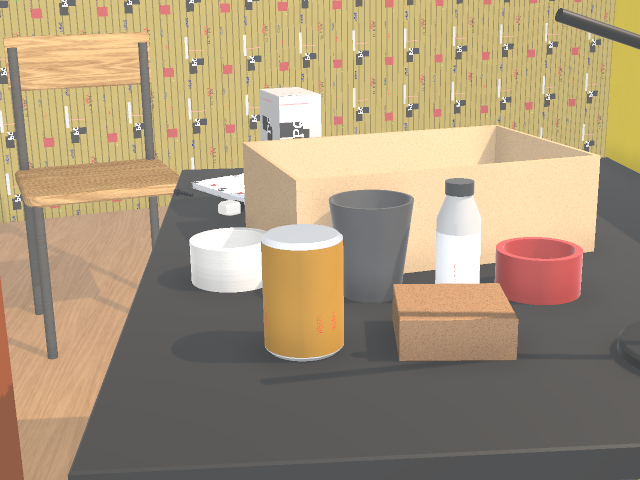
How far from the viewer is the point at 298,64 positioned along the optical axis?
4319mm

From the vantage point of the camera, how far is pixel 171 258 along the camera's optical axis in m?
1.143

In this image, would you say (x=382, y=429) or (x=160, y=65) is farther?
(x=160, y=65)

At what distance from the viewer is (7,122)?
390.7cm

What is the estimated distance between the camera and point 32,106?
12.889 feet

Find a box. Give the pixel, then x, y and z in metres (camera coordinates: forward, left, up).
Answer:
(454, 322), at (0.815, -0.119, -0.073)

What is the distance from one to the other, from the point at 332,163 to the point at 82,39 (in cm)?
170.5

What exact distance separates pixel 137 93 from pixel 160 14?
1.172 feet

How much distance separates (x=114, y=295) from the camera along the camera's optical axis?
3060 millimetres

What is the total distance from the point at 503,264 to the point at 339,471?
0.387m

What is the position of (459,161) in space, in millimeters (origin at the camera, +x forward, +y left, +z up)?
(1340, -202, 114)

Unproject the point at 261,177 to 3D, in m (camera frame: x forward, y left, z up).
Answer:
(1.155, 0.073, 0.078)

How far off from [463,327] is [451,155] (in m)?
0.558

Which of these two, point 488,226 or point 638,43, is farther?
point 488,226

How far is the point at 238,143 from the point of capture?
430.7 centimetres

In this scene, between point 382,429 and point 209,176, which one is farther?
point 209,176

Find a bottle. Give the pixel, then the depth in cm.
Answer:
[458, 235], 93.9 cm

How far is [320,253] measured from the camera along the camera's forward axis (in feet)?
2.632

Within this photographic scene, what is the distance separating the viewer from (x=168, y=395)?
0.767 meters
